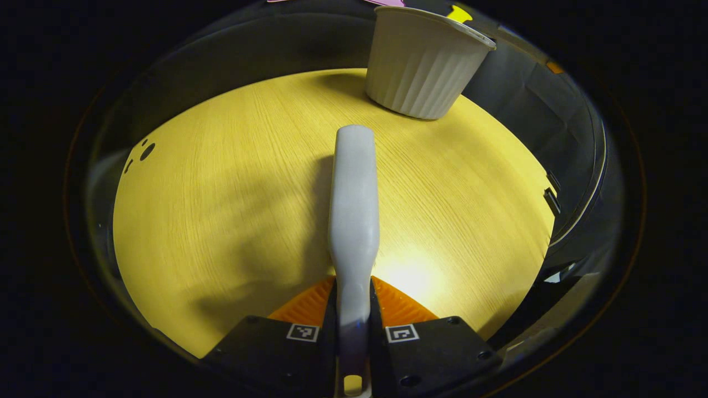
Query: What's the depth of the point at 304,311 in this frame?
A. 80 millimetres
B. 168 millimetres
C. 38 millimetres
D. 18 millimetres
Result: A. 80 millimetres
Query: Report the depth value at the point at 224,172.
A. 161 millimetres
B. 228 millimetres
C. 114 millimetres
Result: A. 161 millimetres
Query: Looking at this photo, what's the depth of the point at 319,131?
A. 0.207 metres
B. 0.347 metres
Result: A. 0.207 metres
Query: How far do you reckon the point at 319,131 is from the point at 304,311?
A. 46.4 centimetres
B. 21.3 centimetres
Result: B. 21.3 centimetres
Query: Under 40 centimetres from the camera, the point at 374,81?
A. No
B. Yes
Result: B. Yes
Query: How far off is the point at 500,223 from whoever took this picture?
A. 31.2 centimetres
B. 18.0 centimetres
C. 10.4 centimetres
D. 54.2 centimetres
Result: B. 18.0 centimetres
